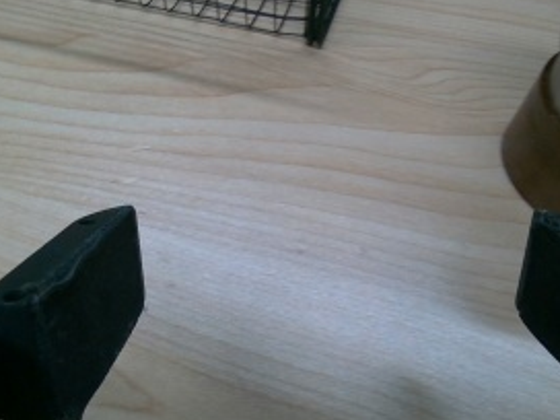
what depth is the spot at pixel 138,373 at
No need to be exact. The distance between the lens and the spot at pixel 138,373 is 12 cm.
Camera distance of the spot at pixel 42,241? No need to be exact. The distance from the camera to the spot at pixel 42,241 is 14 cm.
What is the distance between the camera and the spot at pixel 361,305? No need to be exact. From where the picture was taken, the spot at pixel 361,305 is about 13 cm away.
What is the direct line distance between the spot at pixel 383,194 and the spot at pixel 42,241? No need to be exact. In the real scene, the spot at pixel 383,194 and the spot at pixel 42,241 are separated by 11 cm, point to point.
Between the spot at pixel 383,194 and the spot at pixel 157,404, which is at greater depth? Of the spot at pixel 383,194 and the spot at pixel 157,404, the one sitting further away is the spot at pixel 383,194.
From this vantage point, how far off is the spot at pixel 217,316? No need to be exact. In camera coordinates, the spot at pixel 217,316 has a depth of 13 cm.
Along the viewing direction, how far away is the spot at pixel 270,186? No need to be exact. From where the picture was taken, the spot at pixel 270,186 is about 16 cm away.
